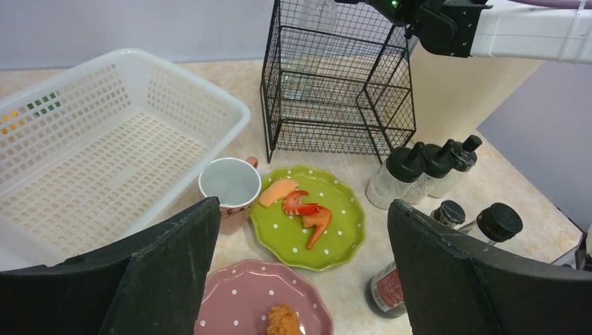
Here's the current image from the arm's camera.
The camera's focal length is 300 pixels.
[request] Would pulling the mug toward the bottle at (401, 169) mean dragging it to the right in the image?
A) no
B) yes
[reply] B
[request] If the bottle at (401, 169) is to end up where the mug is now, must it go left or right in the camera view?
A) right
B) left
[reply] B
